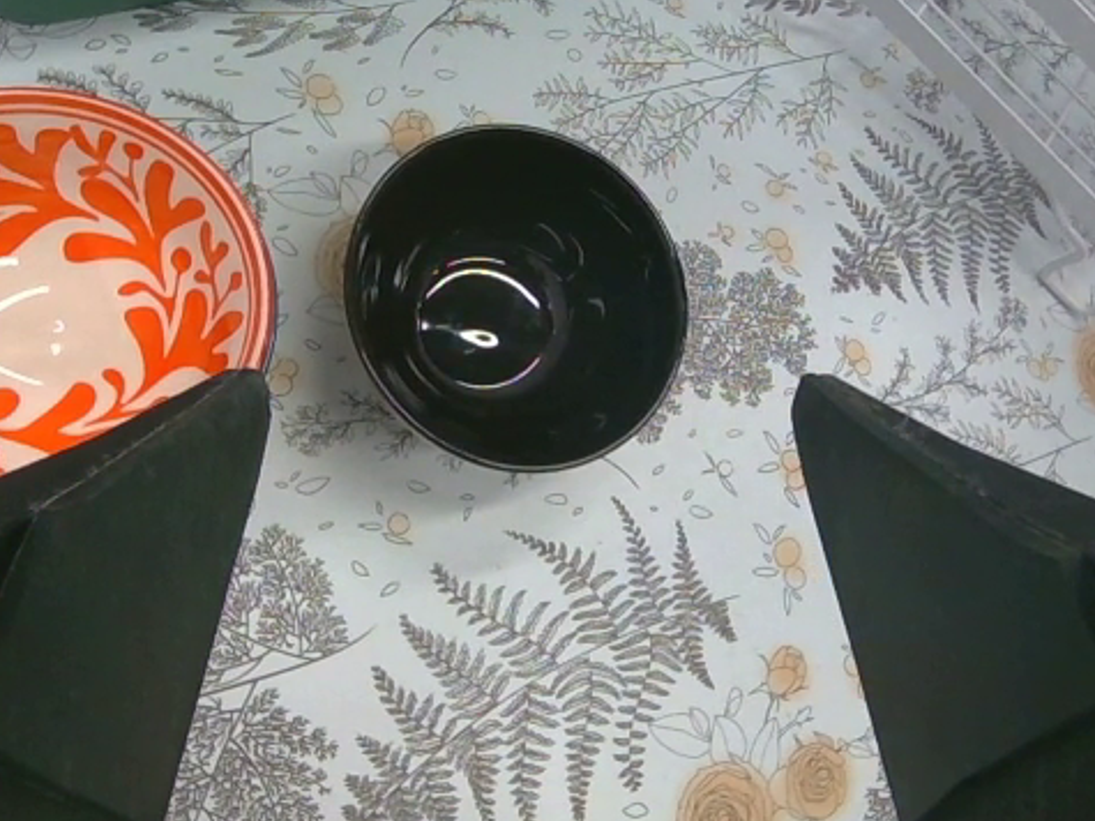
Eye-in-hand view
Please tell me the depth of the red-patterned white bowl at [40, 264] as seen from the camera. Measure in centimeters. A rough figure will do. 27 cm from the camera.
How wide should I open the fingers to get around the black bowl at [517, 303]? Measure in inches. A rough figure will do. Just about 4 in.
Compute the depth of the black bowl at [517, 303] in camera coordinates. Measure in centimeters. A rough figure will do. Close to 33 cm.
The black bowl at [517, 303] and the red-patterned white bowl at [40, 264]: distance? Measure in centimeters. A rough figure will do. Estimated: 15 cm.
